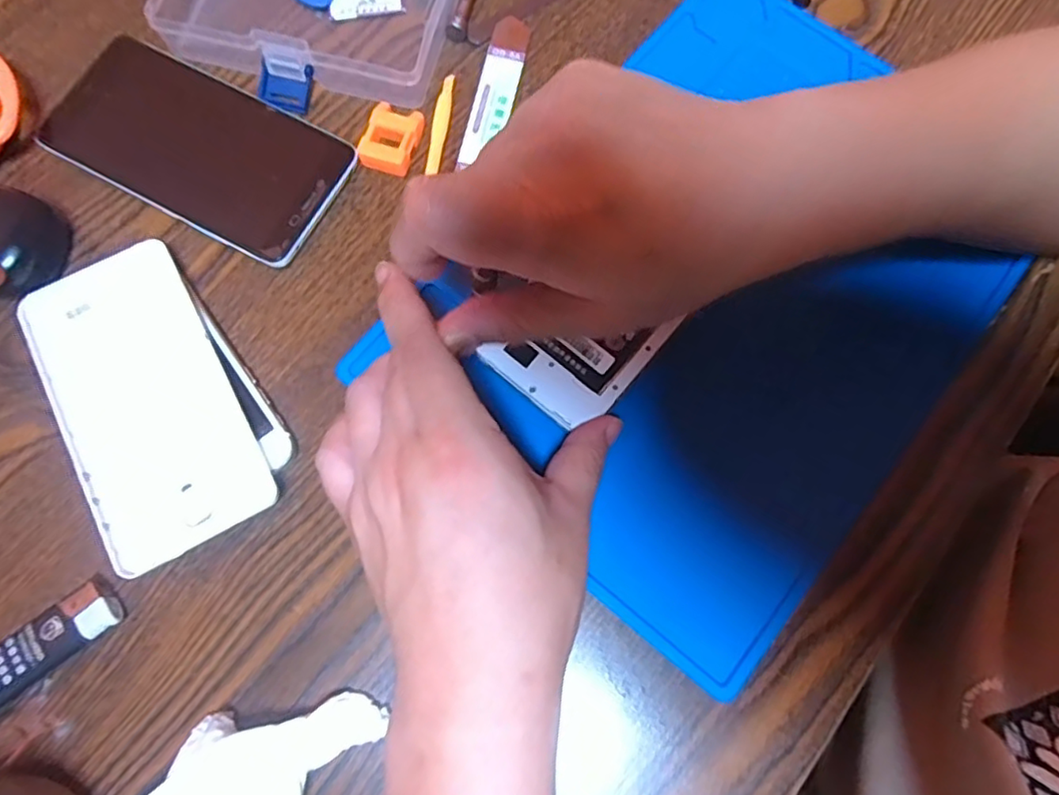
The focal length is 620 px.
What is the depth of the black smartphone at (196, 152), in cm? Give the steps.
Opposite edges: (72, 85), (325, 213)
True size across the line of sight: about 14.6 cm
Apparent size = sqrt((325 - 72)^2 + (213 - 85)^2) = 284 px
Depth = focal length * true size / apparent size = 620 * 14.6 / 284 = 31.9 cm
